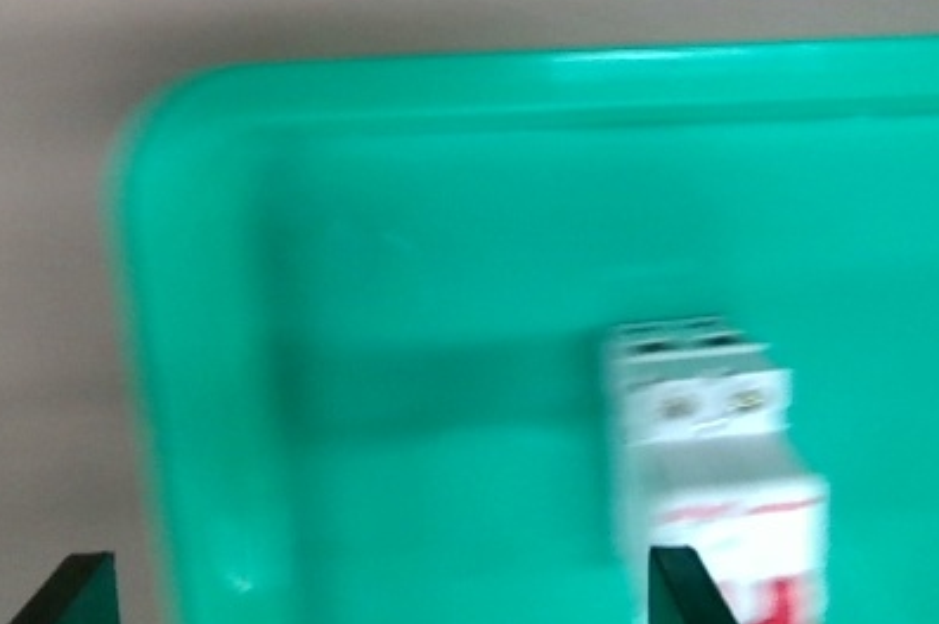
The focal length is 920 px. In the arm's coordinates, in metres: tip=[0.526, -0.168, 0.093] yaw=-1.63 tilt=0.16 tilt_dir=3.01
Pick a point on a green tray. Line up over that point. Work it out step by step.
Green tray: at (389, 374)
Where the gripper would land: (404, 348)
Offset right in the picture ~ -0.005 m
Offset up in the picture ~ -0.008 m
Picture right, in the arm's axes = (cos(yaw), sin(yaw)) = (cos(-1.63), sin(-1.63)) = (-0.059, -0.998)
Picture up, in the arm's axes = (-sin(yaw), cos(yaw)) = (0.998, -0.059)
Move = offset right * picture right + offset up * picture up = -0.005 * (-0.059, -0.998) + (-0.008) * (0.998, -0.059) = (-0.008, 0.005) m
Target = tip + move = (0.526, -0.168) + (-0.008, 0.005) = (0.518, -0.163) m
Length of the move = sqrt((-0.008)**2 + 0.005**2) = 0.009 m
Lined up to begin with (within 0.02 m)? 0.009 < 0.02, so yes
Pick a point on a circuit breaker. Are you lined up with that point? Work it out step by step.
Circuit breaker: at (713, 490)
Where the gripper would land: (404, 348)
Offset right in the picture ~ 0.071 m
Offset up in the picture ~ -0.010 m
Picture right, in the arm's axes = (cos(yaw), sin(yaw)) = (cos(-1.63), sin(-1.63)) = (-0.059, -0.998)
Picture up, in the arm's axes = (-sin(yaw), cos(yaw)) = (0.998, -0.059)
Move = offset right * picture right + offset up * picture up = 0.071 * (-0.059, -0.998) + (-0.010) * (0.998, -0.059) = (-0.014, -0.070) m
Target = tip + move = (0.526, -0.168) + (-0.014, -0.070) = (0.512, -0.238) m
Length of the move = sqrt((-0.014)**2 + (-0.070)**2) = 0.071 m
Lined up (within 0.02 m)? 0.071 >= 0.02, so no
